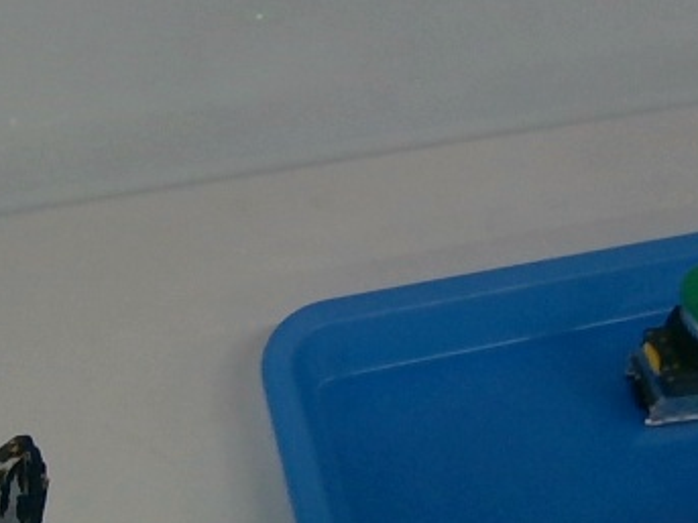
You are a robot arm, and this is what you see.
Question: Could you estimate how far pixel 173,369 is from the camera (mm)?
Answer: It's 382 mm away.

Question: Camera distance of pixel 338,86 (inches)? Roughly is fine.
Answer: Close to 19 in.

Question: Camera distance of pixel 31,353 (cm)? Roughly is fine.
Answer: 39 cm from the camera.

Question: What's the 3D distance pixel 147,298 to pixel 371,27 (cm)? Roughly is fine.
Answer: Roughly 20 cm in a straight line.

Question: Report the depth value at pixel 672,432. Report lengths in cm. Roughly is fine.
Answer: Roughly 37 cm.

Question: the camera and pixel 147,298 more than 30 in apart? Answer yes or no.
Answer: no

